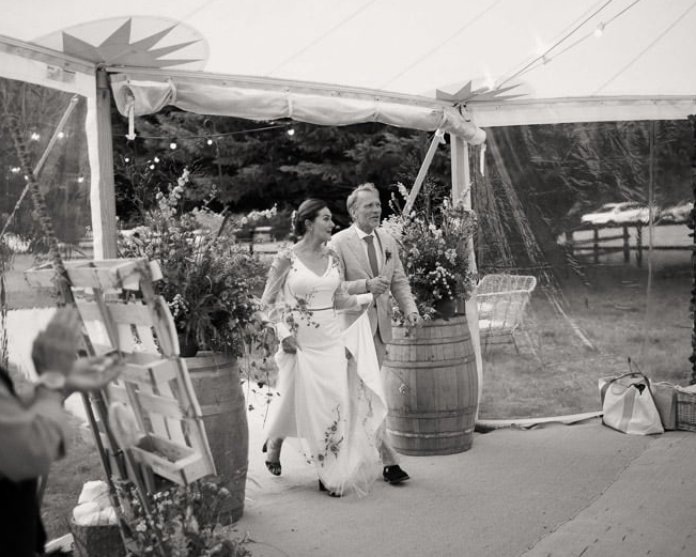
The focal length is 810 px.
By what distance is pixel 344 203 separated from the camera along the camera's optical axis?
41.8 ft

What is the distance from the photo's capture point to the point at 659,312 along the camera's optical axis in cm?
742

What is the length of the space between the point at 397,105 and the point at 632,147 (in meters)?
2.52

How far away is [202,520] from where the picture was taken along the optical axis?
304cm

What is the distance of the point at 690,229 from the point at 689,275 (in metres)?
0.43

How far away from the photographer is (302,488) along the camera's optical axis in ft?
17.0

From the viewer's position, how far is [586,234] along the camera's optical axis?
23.7ft

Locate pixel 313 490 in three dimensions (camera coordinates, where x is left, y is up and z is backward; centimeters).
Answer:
(22, -134, -512)

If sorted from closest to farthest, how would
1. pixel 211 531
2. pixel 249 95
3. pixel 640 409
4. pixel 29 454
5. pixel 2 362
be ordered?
pixel 29 454 → pixel 211 531 → pixel 2 362 → pixel 249 95 → pixel 640 409

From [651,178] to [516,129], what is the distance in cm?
141

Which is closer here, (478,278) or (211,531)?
(211,531)

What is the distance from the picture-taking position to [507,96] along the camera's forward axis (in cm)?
663

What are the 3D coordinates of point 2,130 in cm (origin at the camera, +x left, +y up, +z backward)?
(172, 73, -401)

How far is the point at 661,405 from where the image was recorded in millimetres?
6314

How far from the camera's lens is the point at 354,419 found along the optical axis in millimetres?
5022

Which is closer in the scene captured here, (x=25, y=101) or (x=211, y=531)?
(x=211, y=531)

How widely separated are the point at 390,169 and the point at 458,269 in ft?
22.3

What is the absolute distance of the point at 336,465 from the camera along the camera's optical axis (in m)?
4.95

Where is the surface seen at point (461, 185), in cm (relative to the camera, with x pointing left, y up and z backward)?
(-94, 77, -669)

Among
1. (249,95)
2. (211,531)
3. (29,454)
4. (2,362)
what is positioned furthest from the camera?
(249,95)

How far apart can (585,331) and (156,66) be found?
443cm

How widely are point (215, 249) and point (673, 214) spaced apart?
490cm

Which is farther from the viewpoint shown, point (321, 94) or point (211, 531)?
point (321, 94)
